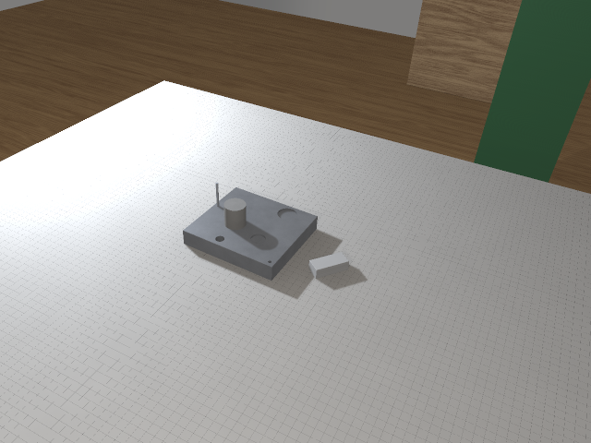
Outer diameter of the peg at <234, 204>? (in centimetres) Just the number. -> 4
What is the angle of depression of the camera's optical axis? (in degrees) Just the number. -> 37
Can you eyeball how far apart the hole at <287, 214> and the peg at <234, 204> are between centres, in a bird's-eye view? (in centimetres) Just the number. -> 9
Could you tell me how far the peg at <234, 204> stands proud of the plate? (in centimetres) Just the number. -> 4
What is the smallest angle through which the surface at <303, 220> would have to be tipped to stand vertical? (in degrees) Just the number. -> 90
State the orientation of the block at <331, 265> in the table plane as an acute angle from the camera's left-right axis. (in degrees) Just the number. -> 25
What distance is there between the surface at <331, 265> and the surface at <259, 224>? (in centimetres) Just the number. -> 14
